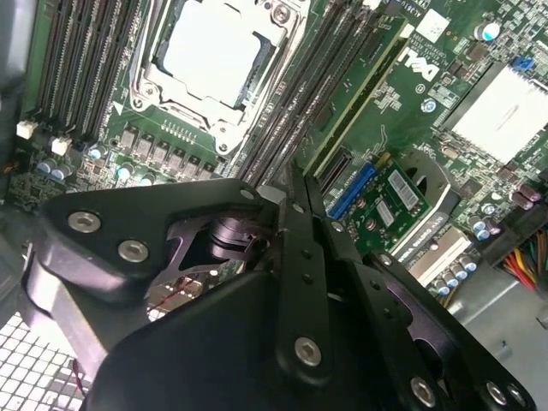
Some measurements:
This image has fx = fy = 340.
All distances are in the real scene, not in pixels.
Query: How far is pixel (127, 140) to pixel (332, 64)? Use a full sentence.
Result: Pixel (332, 64) lies at a distance from pixel (127, 140) of about 12.9 cm.
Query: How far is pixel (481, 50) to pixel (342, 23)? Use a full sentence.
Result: Pixel (342, 23) lies at a distance from pixel (481, 50) of about 7.6 cm.
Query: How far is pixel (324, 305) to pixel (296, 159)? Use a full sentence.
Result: Pixel (296, 159) lies at a distance from pixel (324, 305) of about 11.3 cm.
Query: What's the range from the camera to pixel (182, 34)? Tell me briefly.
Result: From the lens, pixel (182, 34) is about 17.4 cm away.
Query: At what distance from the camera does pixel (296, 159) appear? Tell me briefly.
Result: The picture puts pixel (296, 159) at a depth of 18.3 cm.
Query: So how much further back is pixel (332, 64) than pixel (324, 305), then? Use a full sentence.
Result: The additional distance from the camera to pixel (332, 64), beyond pixel (324, 305), is 10.5 cm.
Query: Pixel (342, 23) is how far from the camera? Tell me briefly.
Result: Measured from the camera, pixel (342, 23) is 17.5 cm away.
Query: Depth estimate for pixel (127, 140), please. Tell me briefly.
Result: The camera is separated from pixel (127, 140) by 20.6 cm.
